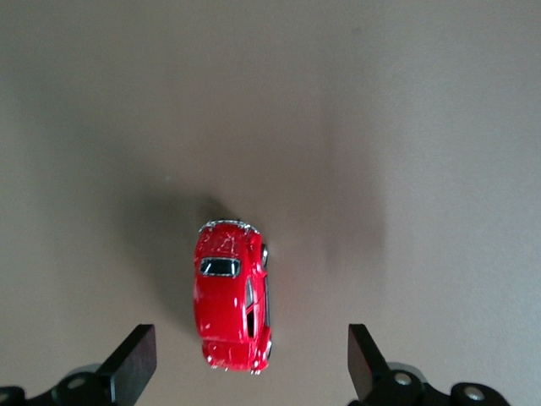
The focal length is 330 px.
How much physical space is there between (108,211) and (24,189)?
0.074 metres

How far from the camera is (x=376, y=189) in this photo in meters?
0.207

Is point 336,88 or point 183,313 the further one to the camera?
point 183,313

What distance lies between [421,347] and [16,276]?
13.03 inches

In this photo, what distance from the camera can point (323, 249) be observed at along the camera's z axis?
224 millimetres

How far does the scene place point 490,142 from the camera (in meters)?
0.189

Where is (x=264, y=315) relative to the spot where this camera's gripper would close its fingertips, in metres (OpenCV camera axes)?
(0.004, 0.015, 0.068)

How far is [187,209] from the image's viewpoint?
0.235 m

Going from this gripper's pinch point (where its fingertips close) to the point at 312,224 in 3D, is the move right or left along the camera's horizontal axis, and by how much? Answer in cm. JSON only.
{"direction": "right", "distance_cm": 3.7}

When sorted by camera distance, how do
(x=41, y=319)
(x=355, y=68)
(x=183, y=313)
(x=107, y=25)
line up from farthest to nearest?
1. (x=41, y=319)
2. (x=183, y=313)
3. (x=107, y=25)
4. (x=355, y=68)

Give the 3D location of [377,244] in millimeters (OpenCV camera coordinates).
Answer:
(69, 25, 216)

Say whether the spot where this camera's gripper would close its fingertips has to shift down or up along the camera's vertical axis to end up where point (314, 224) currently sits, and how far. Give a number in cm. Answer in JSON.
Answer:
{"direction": "up", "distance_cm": 5.0}

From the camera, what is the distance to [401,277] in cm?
21.8

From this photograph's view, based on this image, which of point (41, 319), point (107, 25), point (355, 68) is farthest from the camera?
point (41, 319)

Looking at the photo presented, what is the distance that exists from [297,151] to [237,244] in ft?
0.229

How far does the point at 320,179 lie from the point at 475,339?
15.0 cm

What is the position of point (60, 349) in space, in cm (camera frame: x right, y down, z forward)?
(-19.1, 12.8, 29.1)

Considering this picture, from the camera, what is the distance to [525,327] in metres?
0.211

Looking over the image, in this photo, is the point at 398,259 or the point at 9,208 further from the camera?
the point at 9,208

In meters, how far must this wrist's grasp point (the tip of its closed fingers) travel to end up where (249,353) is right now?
0.059

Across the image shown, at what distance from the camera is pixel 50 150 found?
9.60 inches

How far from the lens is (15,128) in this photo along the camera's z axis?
0.245 meters

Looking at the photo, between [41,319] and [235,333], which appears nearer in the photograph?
[235,333]

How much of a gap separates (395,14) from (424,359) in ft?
0.735

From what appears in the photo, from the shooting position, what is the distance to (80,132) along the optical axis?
236mm

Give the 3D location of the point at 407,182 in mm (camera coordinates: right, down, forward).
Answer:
(83, -15, 203)

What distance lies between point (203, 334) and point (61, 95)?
19.5cm
